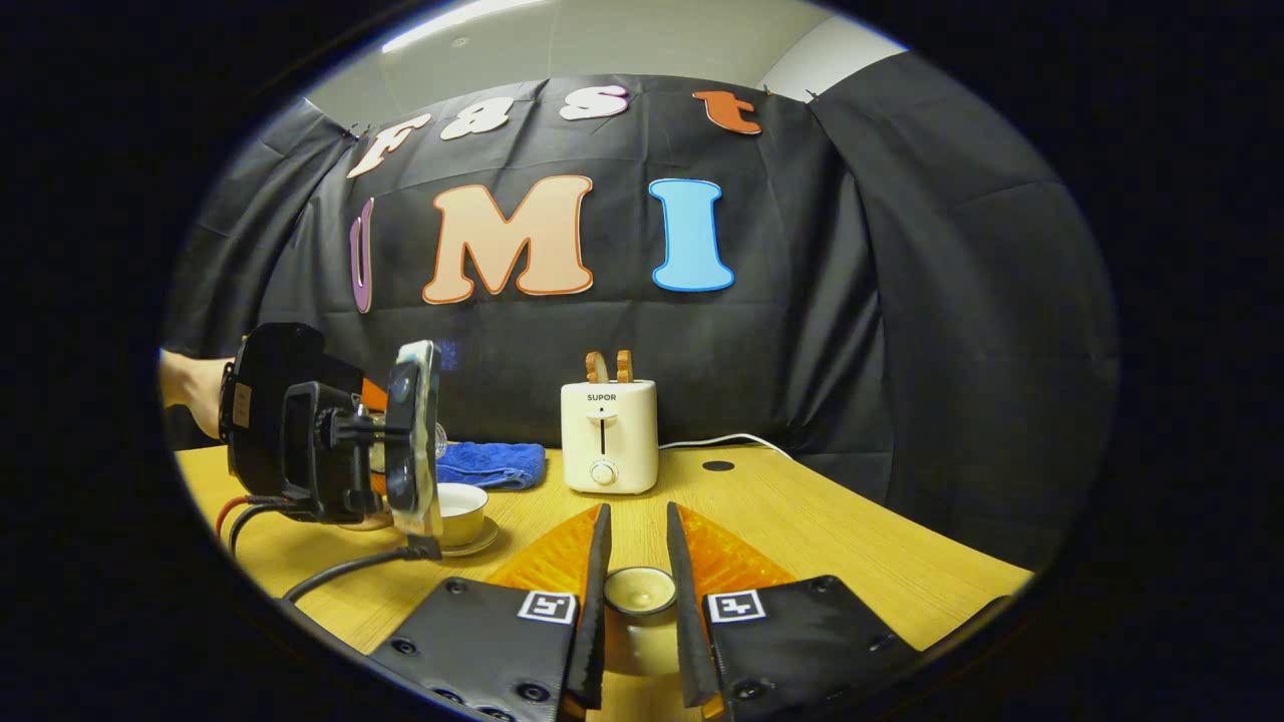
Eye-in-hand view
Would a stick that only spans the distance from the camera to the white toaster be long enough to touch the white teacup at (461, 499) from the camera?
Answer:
yes
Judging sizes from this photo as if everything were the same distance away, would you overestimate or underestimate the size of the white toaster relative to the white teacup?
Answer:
underestimate
